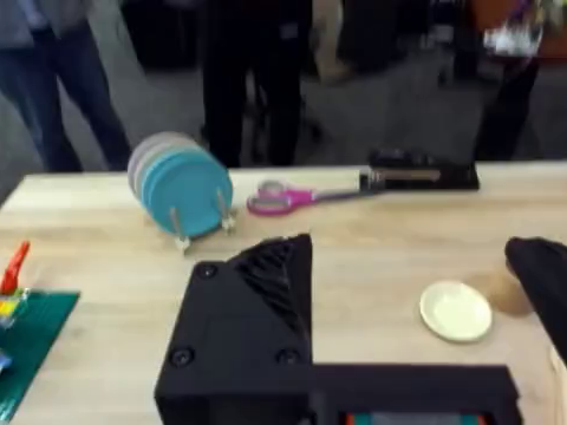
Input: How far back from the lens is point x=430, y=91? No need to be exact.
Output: about 9 feet
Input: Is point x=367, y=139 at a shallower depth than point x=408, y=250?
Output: no
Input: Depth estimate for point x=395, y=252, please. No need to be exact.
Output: about 2 feet
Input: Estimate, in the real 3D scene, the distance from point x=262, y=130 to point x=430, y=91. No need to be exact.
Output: about 4 feet
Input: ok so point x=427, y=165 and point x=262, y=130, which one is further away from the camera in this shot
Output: point x=262, y=130
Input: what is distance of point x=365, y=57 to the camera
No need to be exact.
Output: about 10 feet
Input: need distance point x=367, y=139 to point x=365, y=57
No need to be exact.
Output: about 3 feet
